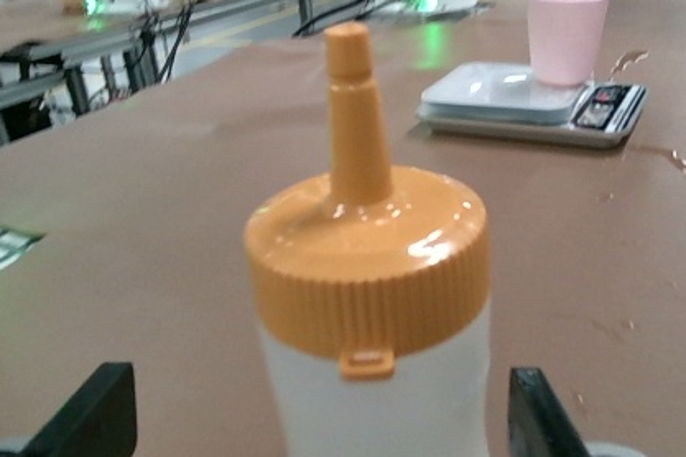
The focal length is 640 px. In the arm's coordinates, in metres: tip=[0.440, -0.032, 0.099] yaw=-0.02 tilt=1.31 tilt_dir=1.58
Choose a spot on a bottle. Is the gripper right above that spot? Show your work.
Bottle: pixel (374, 410)
Where the gripper would land: (327, 379)
Gap right in the image: about 0.014 m
Gap up in the image: about -0.026 m
Image right, in the arm's axes = (cos(yaw), sin(yaw)) = (cos(-0.02), sin(-0.02)) = (1.000, -0.020)
Image up, in the arm's axes = (-sin(yaw), cos(yaw)) = (0.020, 1.000)
Move = gap right * image right + gap up * image up = 0.014 * (1.000, -0.020) + (-0.026) * (0.020, 1.000) = (0.013, -0.026) m
Target = tip + move = (0.440, -0.032) + (0.013, -0.026) = (0.453, -0.058) m
Length of the move = sqrt(0.013^2 + (-0.026)^2) = 0.029 m
Lined up (within 0.02 m)? 0.029 >= 0.02, so no
